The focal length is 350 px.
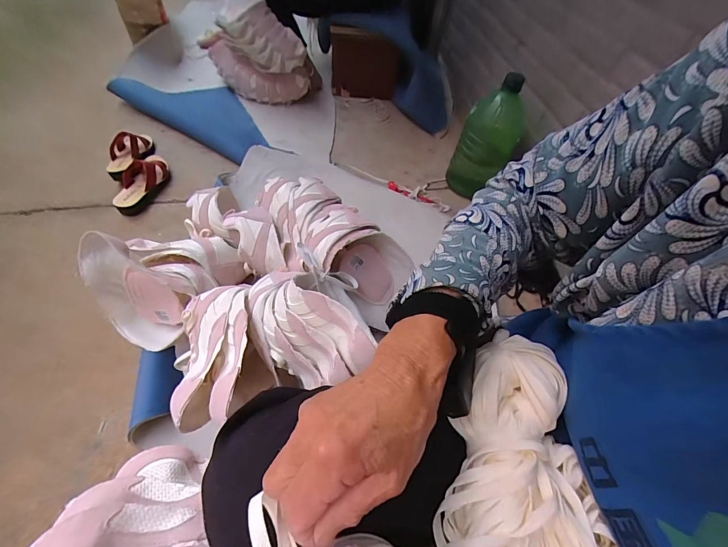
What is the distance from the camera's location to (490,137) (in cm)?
100.6

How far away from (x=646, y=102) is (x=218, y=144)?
1.302m

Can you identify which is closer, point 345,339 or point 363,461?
point 363,461

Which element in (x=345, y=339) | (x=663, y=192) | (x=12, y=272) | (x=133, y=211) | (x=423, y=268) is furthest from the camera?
(x=133, y=211)

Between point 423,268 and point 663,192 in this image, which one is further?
point 423,268

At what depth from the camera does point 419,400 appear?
21.2 cm

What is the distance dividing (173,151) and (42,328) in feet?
2.271

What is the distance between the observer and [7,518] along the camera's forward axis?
0.570 meters

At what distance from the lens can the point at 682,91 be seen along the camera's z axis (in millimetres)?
202

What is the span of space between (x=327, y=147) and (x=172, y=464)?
42.93 inches

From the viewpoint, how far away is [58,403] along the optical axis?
674mm

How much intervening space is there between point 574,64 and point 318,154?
766 millimetres

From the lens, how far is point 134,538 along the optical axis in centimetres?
26.8

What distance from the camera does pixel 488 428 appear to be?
26.9cm

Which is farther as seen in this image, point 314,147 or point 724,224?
point 314,147

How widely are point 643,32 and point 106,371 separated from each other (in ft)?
4.150

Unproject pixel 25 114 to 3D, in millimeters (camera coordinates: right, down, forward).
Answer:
(-1528, -717, 1588)

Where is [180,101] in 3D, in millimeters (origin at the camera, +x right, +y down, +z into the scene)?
(-685, -639, 1312)

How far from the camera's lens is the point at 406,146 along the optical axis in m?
1.318

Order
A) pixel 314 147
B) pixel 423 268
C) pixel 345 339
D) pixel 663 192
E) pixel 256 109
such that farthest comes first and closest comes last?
pixel 256 109 → pixel 314 147 → pixel 345 339 → pixel 423 268 → pixel 663 192

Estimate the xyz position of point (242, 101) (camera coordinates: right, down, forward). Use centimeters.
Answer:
(-50.9, -72.0, 147.4)

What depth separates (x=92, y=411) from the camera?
66.7cm

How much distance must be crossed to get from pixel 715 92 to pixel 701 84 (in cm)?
1.1
